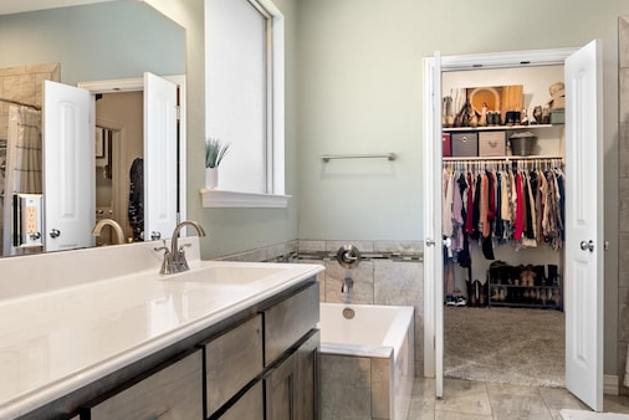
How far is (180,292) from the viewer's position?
57.2 inches

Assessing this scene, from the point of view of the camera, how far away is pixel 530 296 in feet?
18.8

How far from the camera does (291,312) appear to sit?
1690mm

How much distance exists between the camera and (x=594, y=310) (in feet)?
10.0

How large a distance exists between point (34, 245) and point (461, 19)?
304 cm

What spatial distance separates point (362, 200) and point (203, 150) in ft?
5.24

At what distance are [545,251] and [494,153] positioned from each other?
1195mm

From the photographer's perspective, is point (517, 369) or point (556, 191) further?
point (556, 191)

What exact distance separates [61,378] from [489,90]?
5720 mm

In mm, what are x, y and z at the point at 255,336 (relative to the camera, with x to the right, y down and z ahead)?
(-157, 332, 1403)

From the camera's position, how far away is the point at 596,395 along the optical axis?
119 inches

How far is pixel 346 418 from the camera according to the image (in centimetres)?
227

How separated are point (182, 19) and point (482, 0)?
2193 millimetres

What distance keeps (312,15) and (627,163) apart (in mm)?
2210

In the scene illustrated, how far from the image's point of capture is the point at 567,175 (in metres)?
3.35

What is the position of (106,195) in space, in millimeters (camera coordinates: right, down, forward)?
(-654, -45, 1634)

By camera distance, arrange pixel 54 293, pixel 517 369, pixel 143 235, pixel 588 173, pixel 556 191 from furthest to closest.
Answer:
pixel 556 191, pixel 517 369, pixel 588 173, pixel 143 235, pixel 54 293

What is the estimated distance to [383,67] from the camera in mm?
3601

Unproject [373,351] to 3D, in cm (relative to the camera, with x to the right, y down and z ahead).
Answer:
(25, 60, 231)

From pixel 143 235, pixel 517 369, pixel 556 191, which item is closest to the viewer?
pixel 143 235

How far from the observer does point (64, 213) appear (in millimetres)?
1453
